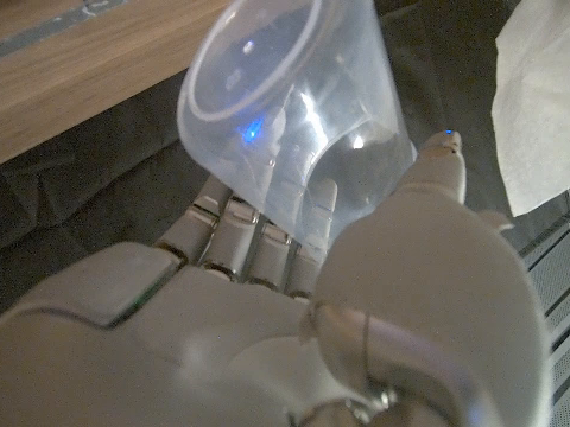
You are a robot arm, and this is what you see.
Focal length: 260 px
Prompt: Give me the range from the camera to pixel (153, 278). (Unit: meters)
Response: Roughly 0.068 meters.

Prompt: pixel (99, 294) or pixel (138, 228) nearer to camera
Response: Going with pixel (99, 294).

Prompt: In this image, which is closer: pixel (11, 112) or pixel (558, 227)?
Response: I'd say pixel (11, 112).

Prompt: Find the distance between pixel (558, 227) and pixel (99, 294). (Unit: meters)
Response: Close to 1.206 meters.

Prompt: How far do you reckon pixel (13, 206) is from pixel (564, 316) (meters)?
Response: I'd say 1.936 meters.

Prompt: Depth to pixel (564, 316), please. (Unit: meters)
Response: I'd estimate 1.213 meters.

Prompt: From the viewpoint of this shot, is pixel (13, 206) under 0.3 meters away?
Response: No.

